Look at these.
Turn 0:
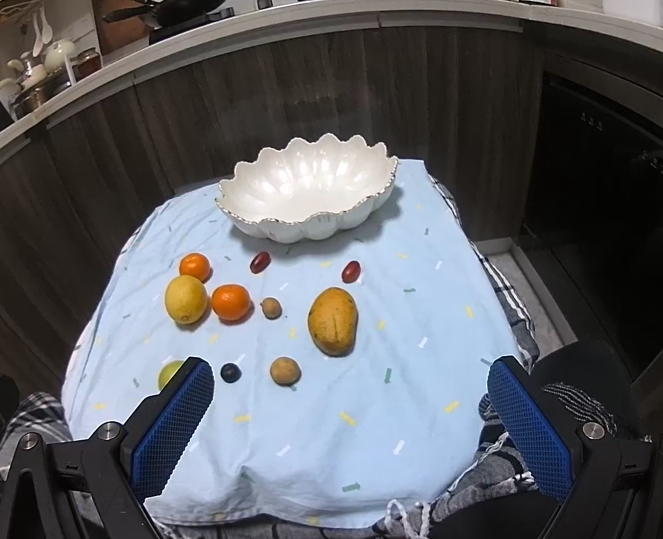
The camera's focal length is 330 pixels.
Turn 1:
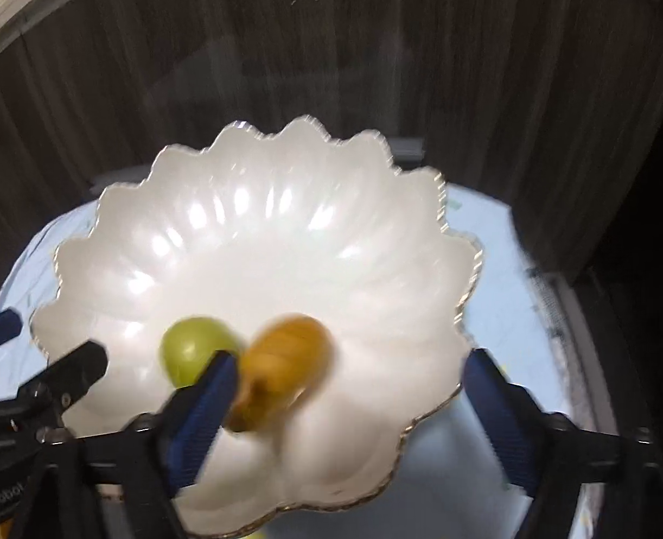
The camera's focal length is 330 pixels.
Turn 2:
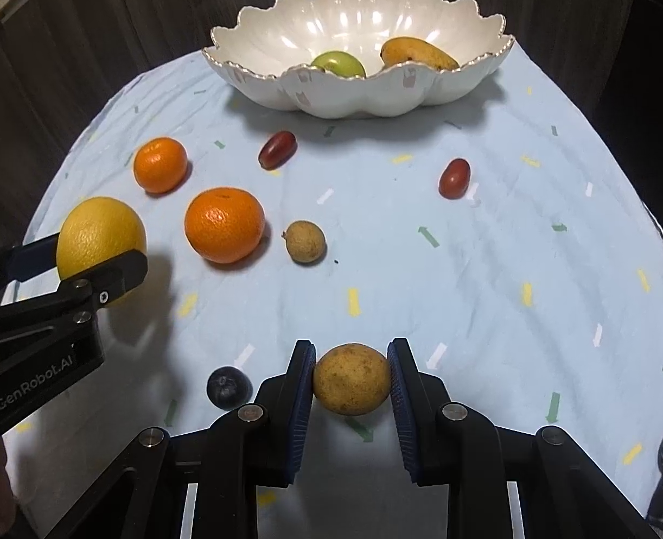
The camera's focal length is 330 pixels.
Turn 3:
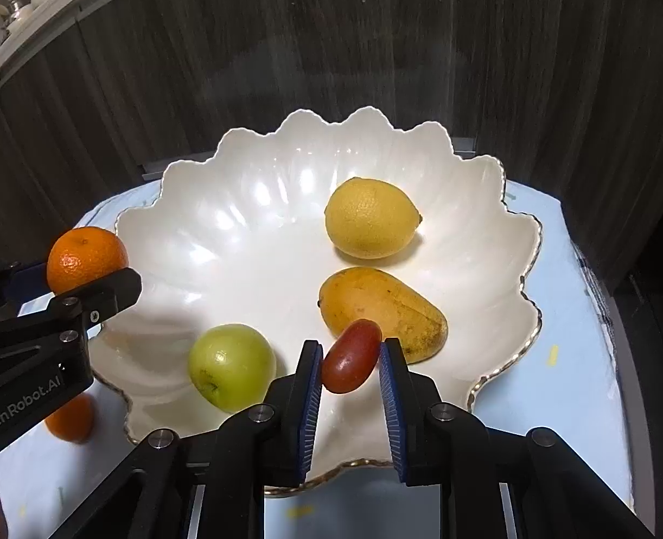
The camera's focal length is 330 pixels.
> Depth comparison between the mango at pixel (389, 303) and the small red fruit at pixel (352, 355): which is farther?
mango
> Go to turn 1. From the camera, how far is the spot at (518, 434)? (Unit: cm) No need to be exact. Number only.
7
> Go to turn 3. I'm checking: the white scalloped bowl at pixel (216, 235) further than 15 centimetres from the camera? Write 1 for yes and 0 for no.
1
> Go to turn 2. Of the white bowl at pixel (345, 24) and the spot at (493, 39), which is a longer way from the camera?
white bowl at pixel (345, 24)
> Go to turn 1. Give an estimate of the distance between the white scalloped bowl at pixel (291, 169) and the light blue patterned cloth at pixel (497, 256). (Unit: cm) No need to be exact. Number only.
18
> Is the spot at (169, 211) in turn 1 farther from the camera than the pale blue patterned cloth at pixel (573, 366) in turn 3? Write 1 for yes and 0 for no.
1
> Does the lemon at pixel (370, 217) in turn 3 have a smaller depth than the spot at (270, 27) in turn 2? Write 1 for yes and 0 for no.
1
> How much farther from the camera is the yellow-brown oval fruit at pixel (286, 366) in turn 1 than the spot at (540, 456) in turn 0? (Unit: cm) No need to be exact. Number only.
9
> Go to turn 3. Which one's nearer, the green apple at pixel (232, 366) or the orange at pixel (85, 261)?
orange
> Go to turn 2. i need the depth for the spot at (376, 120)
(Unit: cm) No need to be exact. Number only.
25
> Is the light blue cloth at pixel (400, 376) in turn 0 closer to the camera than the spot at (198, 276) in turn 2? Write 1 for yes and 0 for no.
0
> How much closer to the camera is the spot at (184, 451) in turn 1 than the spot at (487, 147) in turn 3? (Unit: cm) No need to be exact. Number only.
36
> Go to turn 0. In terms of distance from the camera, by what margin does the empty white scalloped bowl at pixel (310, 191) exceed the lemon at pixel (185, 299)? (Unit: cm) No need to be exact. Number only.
21
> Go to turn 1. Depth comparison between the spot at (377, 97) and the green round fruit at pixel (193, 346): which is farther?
spot at (377, 97)
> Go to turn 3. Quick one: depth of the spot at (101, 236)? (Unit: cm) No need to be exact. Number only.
14
